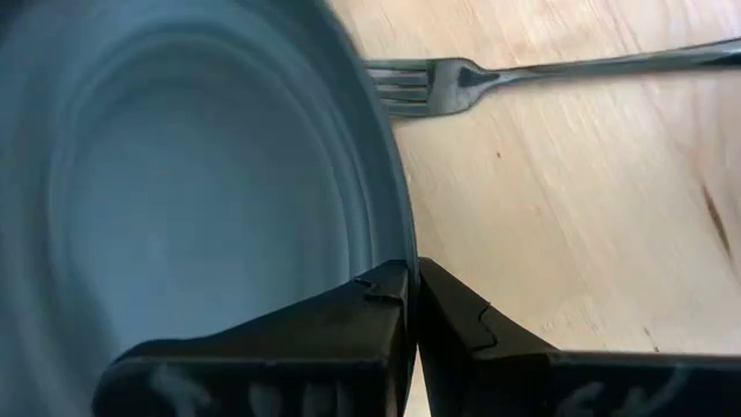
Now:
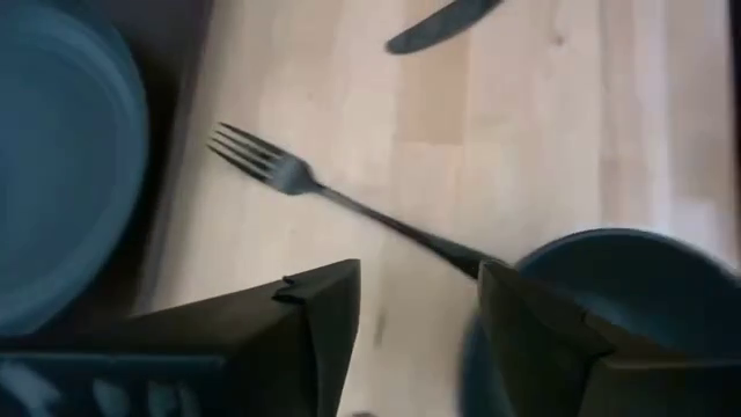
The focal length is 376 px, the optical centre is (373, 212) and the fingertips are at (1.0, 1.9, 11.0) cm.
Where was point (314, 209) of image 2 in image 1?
[502, 111]
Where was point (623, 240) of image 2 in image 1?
out of view
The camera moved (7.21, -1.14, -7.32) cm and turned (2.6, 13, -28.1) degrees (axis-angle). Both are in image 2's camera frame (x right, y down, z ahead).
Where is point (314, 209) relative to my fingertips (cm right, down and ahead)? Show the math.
Match in image 1: (502, 111)
Lens distortion: small
With the camera's turn undone = (502, 111) rotated by (-2.6, -13, 28.1) degrees = (440, 182)
Shift in x = 440 - 314 = 126 px
Pixels from centre = 440 - 373 = 67 px
Depth = (focal length * move right - pixels from centre * move ahead) / shift = (376 * 7.21 - 67 * (-7.32)) / 126 = (2710.96 - (-490.44)) / 126 = 3201.4 / 126 = 25.4 cm
Right of the camera = (x - centre x) * depth / focal length = (314 - 373) * 25.4 / 376 = -4.0 cm
Down from the camera = (y - centre y) * depth / focal length = (209 - 212) * 25.4 / 376 = -0.2 cm
Offset = (right, down, depth) - fingertips = (-4.0, -0.2, 25.4) - (1.0, 1.9, 11.0) = (-5.0, -2.1, 14.4) cm
If I closed now, would that point be between the fingertips? no
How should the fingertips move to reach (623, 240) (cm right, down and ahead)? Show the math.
Match in image 1: out of view, so can't triangulate
Depth by eye ≈ 18.0 cm
Right of the camera = (x - centre x) * depth / focal length = (623 - 373) * 18.0 / 376 = 12.0 cm
Down from the camera = (y - centre y) * depth / focal length = (240 - 212) * 18.0 / 376 = 1.3 cm
Offset = (right, down, depth) - fingertips = (12.0, 1.3, 18.0) - (1.0, 1.9, 11.0) = (11.0, -0.6, 7.0) cm
If I closed now, would that point be between the fingertips? no
